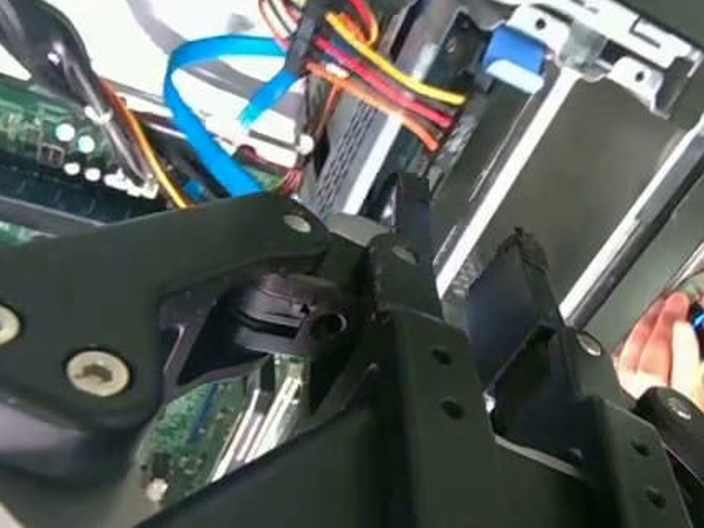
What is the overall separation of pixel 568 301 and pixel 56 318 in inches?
7.02

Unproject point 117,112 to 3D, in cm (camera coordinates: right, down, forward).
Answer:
(-9.0, -5.8, 26.1)

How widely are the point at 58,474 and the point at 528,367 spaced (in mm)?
82

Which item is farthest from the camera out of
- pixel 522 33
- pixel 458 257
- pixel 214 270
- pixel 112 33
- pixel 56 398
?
pixel 112 33

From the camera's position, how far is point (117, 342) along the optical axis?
0.238ft

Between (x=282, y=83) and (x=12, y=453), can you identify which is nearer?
(x=12, y=453)

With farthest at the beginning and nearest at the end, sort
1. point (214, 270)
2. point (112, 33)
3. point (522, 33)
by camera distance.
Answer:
point (112, 33) > point (522, 33) > point (214, 270)

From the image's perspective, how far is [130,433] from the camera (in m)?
0.07

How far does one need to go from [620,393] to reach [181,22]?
0.27 meters

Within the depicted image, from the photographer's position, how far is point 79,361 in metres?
0.07

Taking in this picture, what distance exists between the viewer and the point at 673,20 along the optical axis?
0.16 meters

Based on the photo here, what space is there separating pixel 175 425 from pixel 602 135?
0.33 meters

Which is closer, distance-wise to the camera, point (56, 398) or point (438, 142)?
point (56, 398)

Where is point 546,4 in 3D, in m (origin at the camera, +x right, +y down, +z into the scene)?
(0.048, -0.064, 0.157)

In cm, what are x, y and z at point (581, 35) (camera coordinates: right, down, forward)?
(6.4, -6.3, 17.6)

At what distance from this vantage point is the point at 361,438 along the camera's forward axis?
0.260 ft

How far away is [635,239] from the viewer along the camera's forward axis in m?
0.20

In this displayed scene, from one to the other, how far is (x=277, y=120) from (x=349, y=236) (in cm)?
20.6

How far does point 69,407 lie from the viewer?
64 millimetres

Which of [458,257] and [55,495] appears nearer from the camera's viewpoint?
[55,495]

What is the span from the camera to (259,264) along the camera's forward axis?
98 mm

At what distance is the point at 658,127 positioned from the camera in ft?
0.67

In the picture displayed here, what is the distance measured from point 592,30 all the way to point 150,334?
0.15 metres
